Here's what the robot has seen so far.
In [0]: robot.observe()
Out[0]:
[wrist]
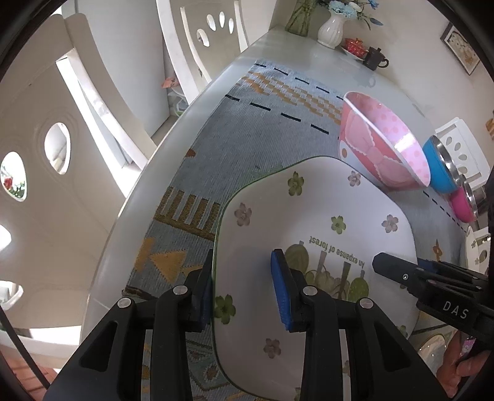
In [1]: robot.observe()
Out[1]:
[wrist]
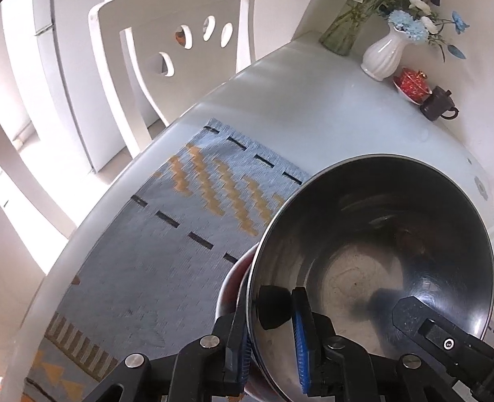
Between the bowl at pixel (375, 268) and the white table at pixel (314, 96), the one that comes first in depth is the bowl.
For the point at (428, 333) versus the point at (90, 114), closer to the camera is the point at (428, 333).
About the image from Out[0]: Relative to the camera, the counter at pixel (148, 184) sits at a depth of 5.6 in.
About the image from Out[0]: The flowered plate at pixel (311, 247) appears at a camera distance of 5.5 in.
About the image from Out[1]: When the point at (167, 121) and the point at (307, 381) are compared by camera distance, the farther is the point at (167, 121).
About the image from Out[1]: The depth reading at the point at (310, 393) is 2.2 in.
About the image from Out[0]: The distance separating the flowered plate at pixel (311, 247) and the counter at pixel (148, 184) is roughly 5.6 in.
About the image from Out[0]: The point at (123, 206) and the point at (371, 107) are 11.6 in apart.
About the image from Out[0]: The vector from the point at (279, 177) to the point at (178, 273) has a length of 3.9 in.
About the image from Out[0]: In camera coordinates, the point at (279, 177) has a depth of 5.3 in.
